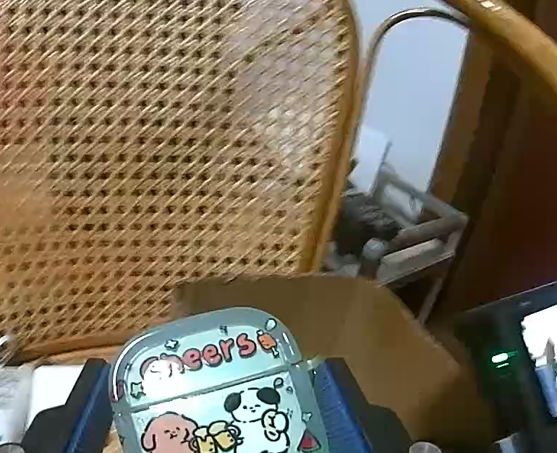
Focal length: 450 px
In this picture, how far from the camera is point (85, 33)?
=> 29.1 cm from the camera.
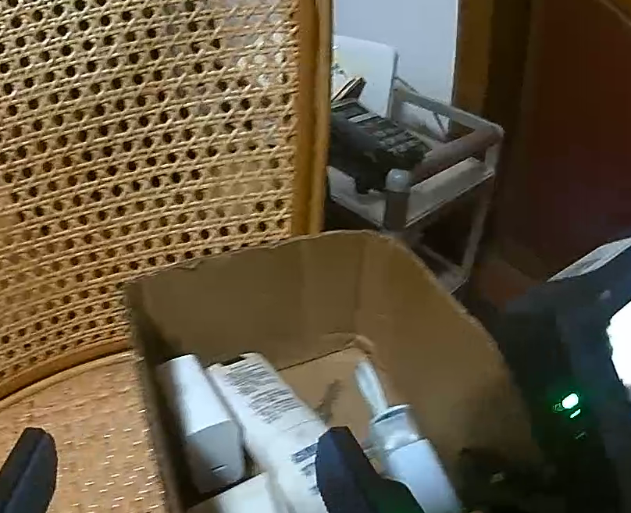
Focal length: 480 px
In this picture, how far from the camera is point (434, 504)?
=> 22.8 cm from the camera.
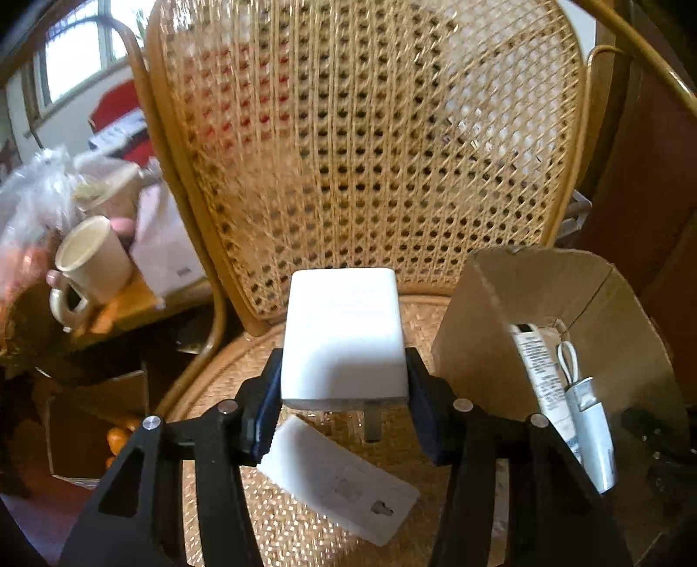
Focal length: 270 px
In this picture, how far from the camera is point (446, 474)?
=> 15.2 cm from the camera.
